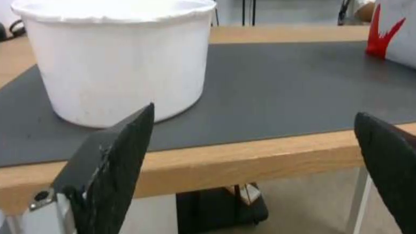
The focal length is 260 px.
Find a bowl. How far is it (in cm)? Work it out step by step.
Location: (118, 62)
Opposite edges: (37, 62), (206, 58)
Size in pixels = √((206 - 37)² + (62 - 58)²) = 169 px
True size ≈ 18.6 cm
Distance = focal length · true size / size in pixels = 260 · 18.6 / 169 = 28.6 cm
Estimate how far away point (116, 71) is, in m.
0.266
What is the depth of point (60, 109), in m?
0.287
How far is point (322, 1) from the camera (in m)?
3.285
